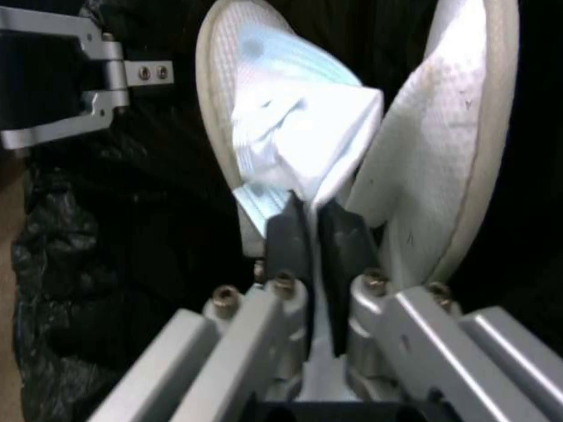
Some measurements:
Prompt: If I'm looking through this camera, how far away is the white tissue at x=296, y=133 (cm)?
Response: approximately 13.5 centimeters

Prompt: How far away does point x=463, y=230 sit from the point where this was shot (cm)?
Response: approximately 12.0 centimeters

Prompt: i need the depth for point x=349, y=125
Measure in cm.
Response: approximately 12.7 centimeters

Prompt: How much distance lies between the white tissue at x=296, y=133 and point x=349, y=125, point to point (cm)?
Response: approximately 2.4 centimeters

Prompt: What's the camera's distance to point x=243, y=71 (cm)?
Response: approximately 15.2 centimeters

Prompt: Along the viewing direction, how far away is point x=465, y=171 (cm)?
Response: approximately 11.1 centimeters

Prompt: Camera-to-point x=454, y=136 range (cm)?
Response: approximately 11.2 centimeters

